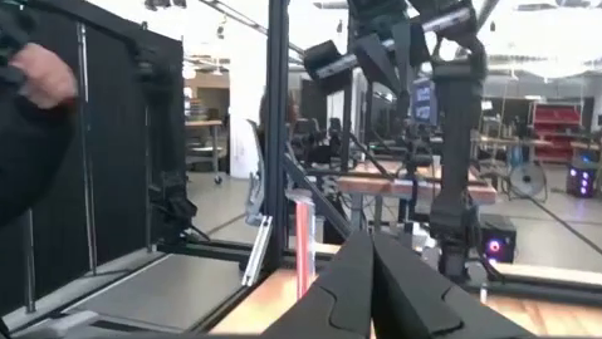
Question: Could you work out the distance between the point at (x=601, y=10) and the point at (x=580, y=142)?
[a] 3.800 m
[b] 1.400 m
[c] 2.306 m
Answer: [b] 1.400 m

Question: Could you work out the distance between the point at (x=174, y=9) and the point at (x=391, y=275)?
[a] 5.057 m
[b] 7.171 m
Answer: [a] 5.057 m

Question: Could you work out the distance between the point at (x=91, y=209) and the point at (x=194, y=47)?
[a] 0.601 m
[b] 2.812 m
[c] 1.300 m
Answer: [b] 2.812 m

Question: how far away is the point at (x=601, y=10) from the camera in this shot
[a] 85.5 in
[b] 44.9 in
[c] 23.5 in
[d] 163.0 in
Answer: [d] 163.0 in

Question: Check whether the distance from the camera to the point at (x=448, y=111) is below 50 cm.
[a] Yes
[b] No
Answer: [b] No

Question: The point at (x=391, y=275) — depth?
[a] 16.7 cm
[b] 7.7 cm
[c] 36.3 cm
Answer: [b] 7.7 cm

